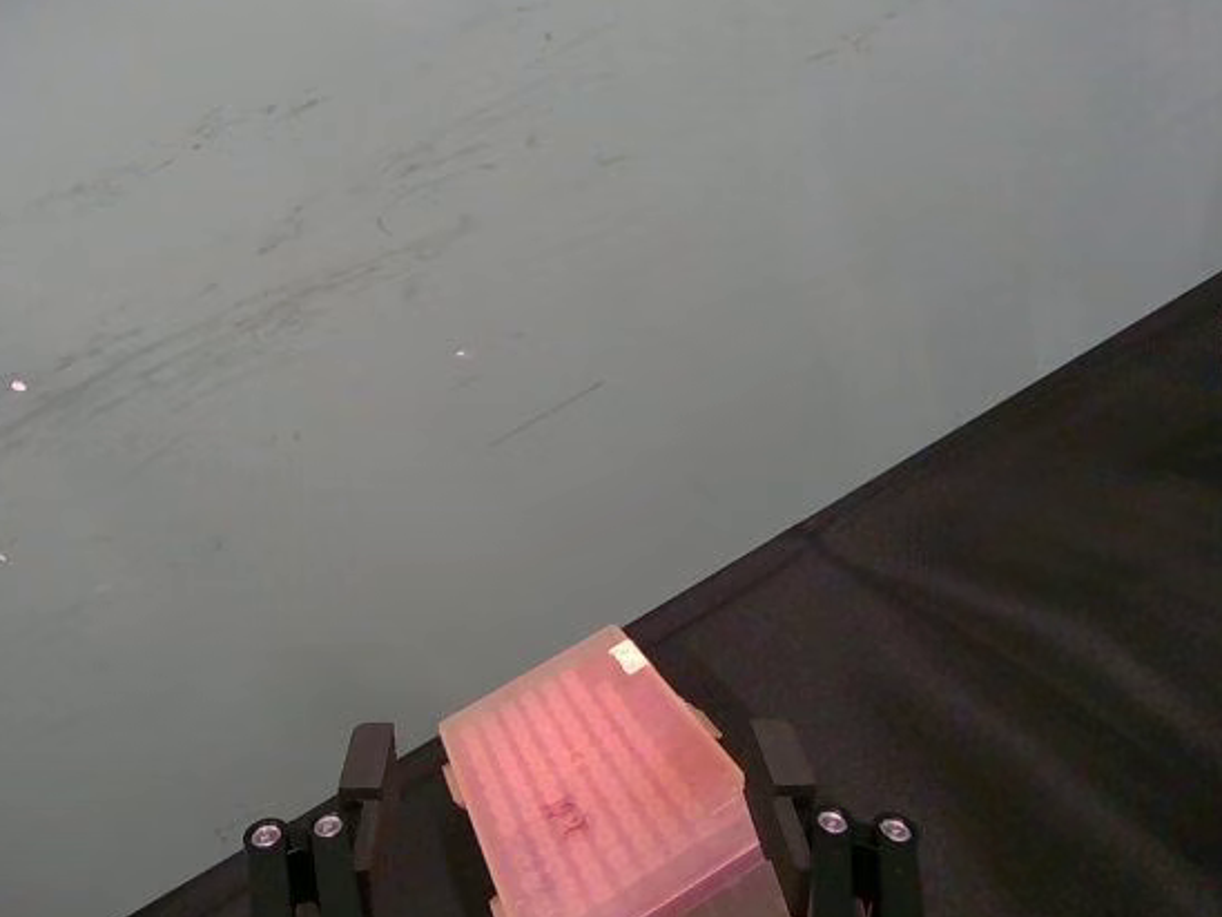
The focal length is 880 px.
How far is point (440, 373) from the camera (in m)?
0.742
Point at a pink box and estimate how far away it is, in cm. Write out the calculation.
Location: (603, 799)
Edge pixels: (486, 862), (711, 734)
Span in the image = √((711 - 486)² + (862 - 734)²) = 259 px
Actual span ≈ 7.8 cm
Distance from the camera = focal length × actual span / span in the image = 880 × 7.8 / 259 = 26.5 cm
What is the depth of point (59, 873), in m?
0.727
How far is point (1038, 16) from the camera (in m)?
0.851
